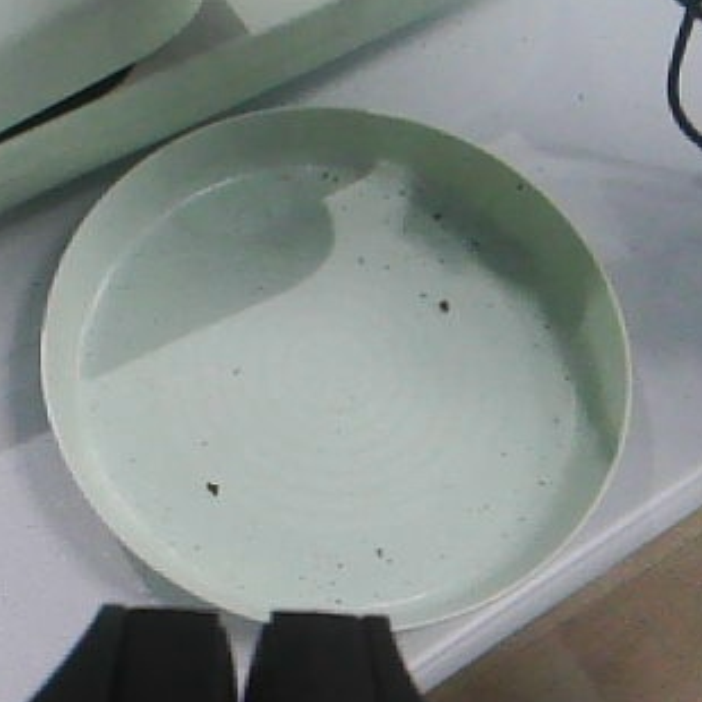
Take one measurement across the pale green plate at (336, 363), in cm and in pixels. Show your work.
Real size ≈ 18.8 cm
Edges: (41, 347), (630, 384)
Size in pixels = √((630 - 41)² + (384 - 347)²) = 590 px
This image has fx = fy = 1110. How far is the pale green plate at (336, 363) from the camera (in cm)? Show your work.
Distance = focal length × real size / size in pixels = 1110 × 18.8 / 590 = 35.4 cm
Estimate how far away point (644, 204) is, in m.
0.408
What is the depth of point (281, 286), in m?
0.382
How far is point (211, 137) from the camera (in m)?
0.380
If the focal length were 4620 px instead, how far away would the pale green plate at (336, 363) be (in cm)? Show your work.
Distance = focal length × real size / size in pixels = 4620 × 18.8 / 590 = 147.2 cm
